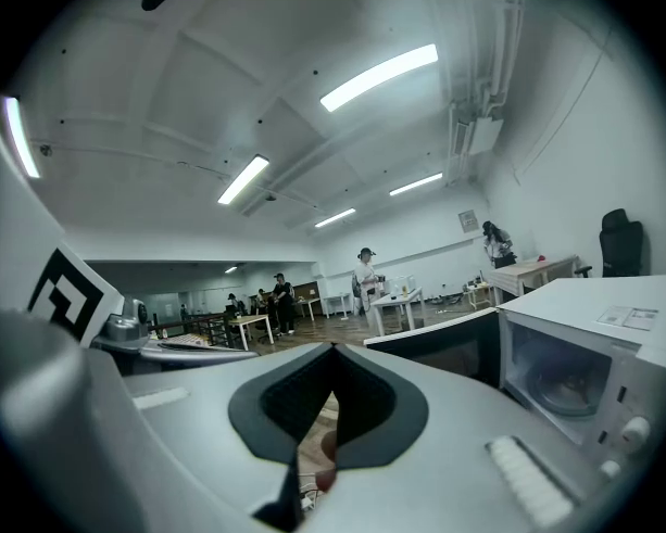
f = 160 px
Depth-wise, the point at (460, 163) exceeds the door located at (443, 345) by 247 cm.
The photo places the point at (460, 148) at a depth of 207 cm.
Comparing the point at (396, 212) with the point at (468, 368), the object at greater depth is the point at (396, 212).
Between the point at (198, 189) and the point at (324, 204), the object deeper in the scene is the point at (324, 204).
